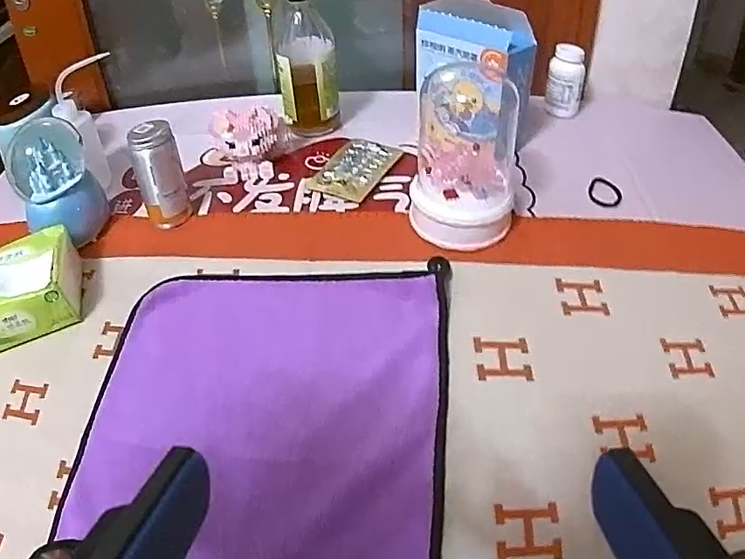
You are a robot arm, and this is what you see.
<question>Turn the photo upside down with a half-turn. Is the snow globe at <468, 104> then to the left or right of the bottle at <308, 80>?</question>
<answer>left</answer>
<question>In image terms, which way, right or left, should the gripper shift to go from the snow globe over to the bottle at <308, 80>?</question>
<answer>left</answer>
